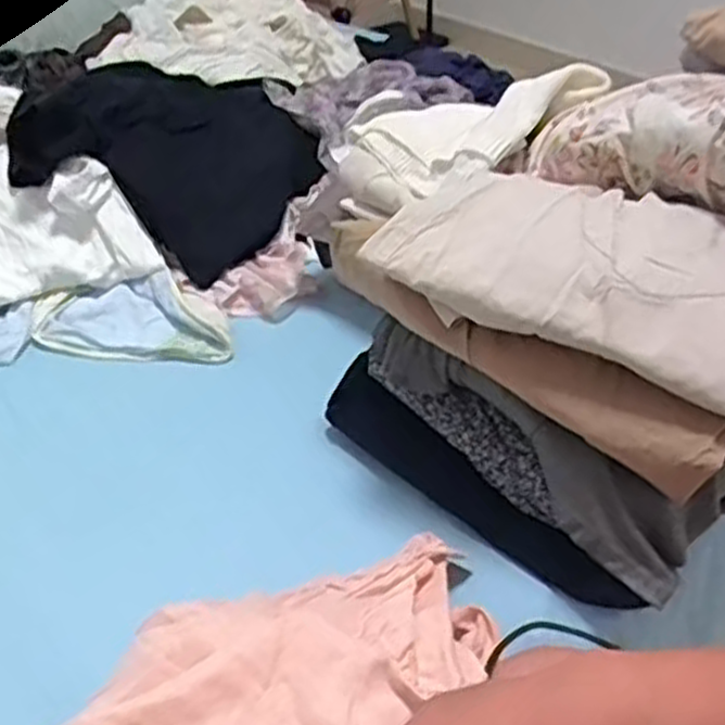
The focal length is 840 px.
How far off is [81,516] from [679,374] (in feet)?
1.75

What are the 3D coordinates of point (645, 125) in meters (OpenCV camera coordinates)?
(0.226, -0.190, 0.671)

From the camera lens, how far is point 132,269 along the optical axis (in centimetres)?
95.4

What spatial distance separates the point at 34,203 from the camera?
97.5 cm

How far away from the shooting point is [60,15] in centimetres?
148.4

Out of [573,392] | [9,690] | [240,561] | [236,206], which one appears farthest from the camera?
[236,206]

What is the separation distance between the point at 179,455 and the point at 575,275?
0.42m

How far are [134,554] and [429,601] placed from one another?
313 mm

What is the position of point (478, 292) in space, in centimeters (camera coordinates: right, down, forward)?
(8.1, -4.9, 58.7)

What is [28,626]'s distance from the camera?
0.70 meters

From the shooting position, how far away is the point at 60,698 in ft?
2.18

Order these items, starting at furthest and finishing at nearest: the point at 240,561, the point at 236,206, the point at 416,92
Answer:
the point at 416,92 > the point at 236,206 > the point at 240,561

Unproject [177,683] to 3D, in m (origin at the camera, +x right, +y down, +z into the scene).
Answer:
(-0.112, 0.194, 0.512)

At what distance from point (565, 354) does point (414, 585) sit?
19.0 centimetres

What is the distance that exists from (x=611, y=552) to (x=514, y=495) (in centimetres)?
8.4

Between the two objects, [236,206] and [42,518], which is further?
[236,206]

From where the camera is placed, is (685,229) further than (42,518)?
No

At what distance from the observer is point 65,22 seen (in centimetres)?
147.1

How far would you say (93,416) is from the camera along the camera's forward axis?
0.84 meters

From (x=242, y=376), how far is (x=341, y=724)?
430mm

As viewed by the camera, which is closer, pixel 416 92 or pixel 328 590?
pixel 328 590

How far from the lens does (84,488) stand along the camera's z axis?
0.79 m

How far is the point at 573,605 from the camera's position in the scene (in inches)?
25.02
